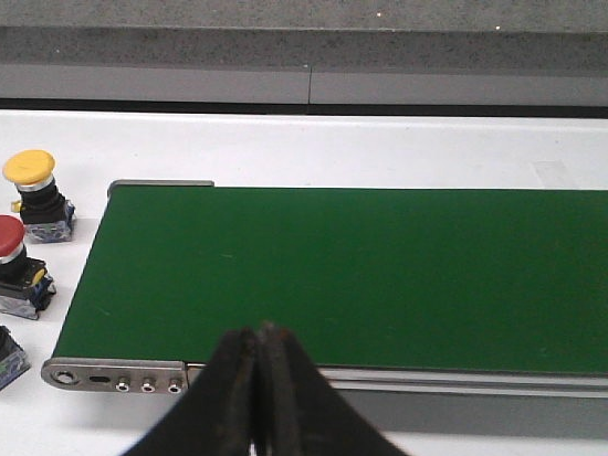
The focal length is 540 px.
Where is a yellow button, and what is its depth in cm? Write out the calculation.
Position in the image: (27, 168)
Opposite edges: (3, 167), (53, 167)
Apparent size = 53 - 3 = 50 px
True size ≈ 3.6 cm
Distance from the camera = focal length × true size / apparent size = 540 × 3.6 / 50 = 38.9 cm
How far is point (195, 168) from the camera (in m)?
0.526
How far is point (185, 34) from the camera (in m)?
0.525
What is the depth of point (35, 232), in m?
0.449
